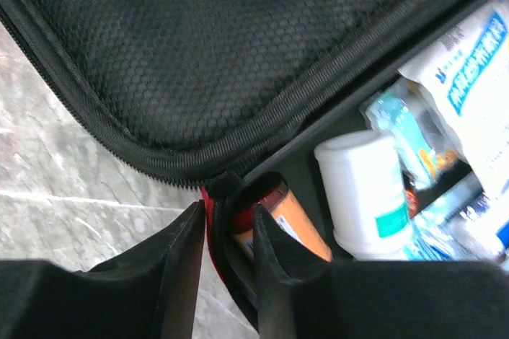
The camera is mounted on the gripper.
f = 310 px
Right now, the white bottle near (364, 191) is 77 mm from the gripper tips.
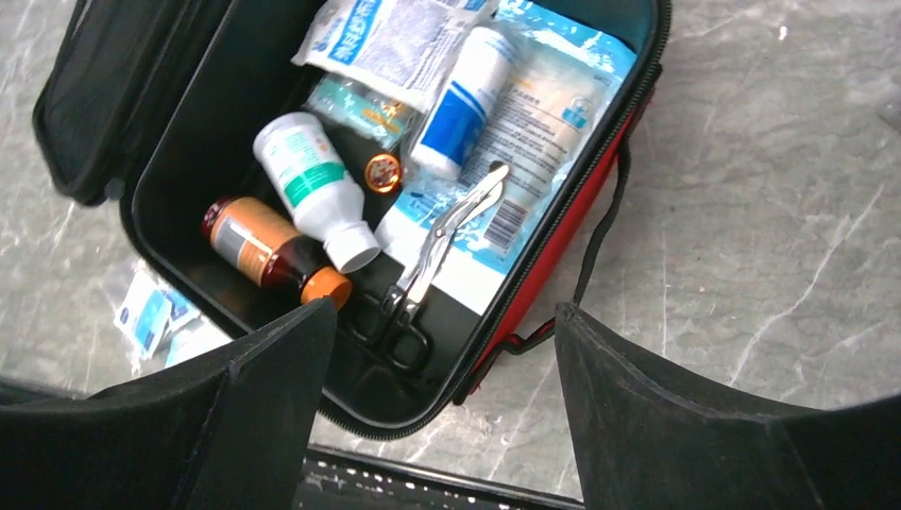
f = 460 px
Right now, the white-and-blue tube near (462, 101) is 142 mm from the gripper tips.
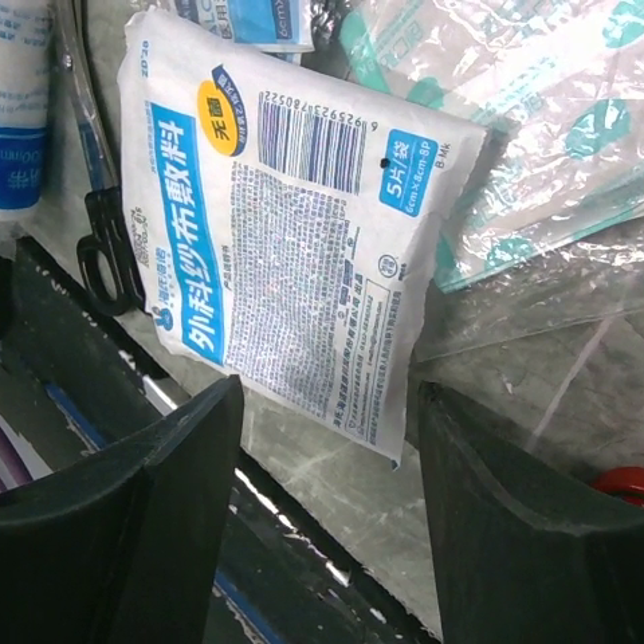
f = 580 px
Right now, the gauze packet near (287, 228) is 42 mm from the gripper tips.
